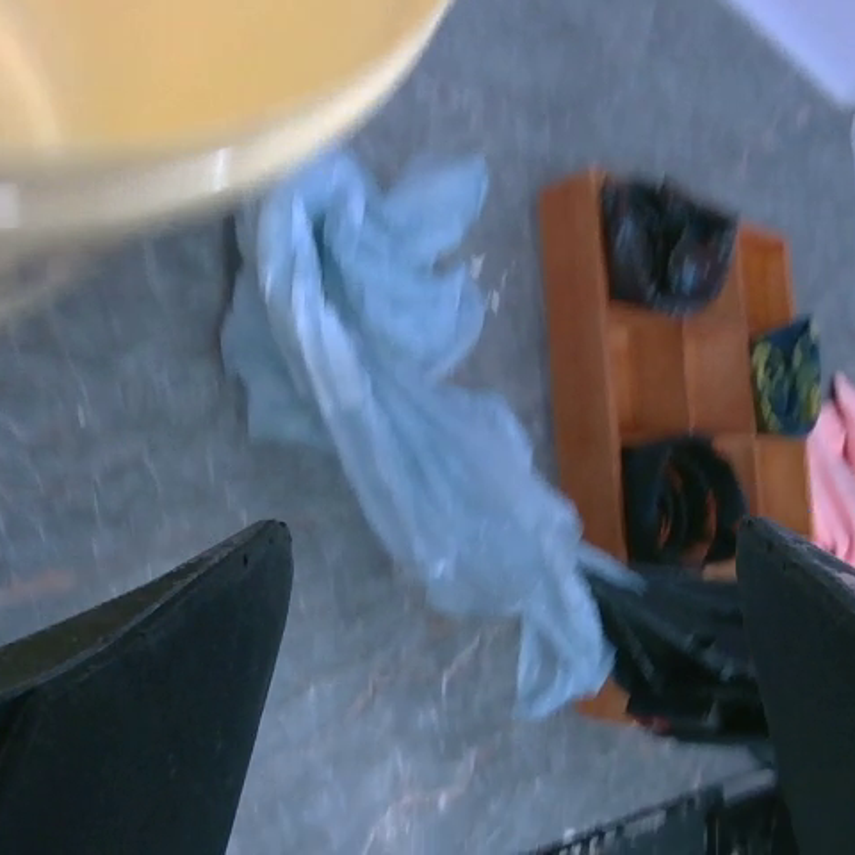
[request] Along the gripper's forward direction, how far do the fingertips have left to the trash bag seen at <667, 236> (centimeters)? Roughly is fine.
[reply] About 36 centimeters.
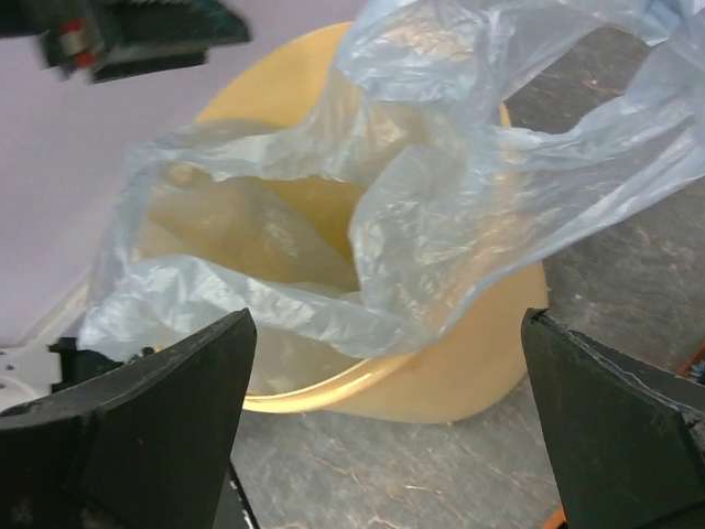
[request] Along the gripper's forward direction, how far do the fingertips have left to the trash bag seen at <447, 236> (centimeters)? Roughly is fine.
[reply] About 5 centimeters.
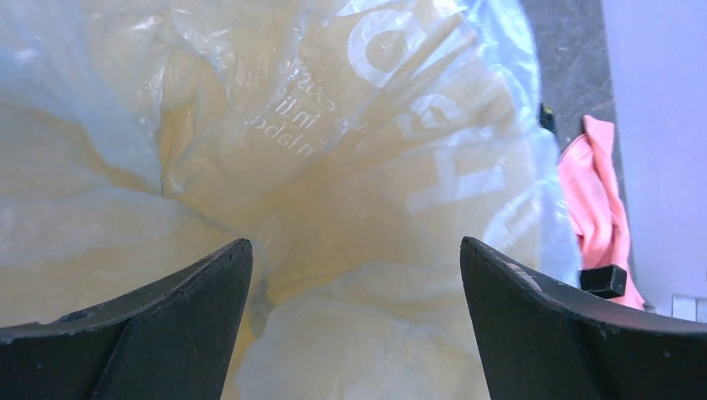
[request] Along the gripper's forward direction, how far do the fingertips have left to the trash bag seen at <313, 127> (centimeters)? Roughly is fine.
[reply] About 10 centimeters.
